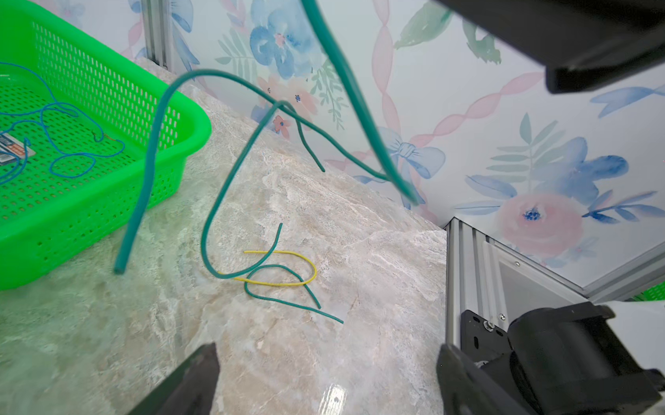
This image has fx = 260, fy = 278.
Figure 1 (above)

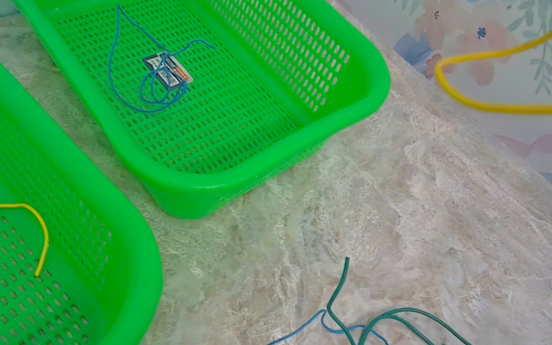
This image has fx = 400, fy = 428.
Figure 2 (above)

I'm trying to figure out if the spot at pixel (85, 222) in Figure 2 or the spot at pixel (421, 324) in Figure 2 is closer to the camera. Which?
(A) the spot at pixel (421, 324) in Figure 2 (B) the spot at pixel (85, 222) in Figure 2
B
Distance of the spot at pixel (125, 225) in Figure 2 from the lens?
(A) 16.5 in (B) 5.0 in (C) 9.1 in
C
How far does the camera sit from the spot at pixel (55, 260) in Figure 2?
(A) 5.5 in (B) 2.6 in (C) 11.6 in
C
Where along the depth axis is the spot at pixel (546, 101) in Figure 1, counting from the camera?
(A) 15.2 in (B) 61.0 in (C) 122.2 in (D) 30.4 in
A
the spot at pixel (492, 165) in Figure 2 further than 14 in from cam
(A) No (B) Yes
B
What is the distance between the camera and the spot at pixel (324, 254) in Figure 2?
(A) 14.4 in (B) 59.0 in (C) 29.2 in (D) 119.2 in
A
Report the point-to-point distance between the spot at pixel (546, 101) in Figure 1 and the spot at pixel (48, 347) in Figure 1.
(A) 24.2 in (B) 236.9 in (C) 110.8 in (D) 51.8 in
A
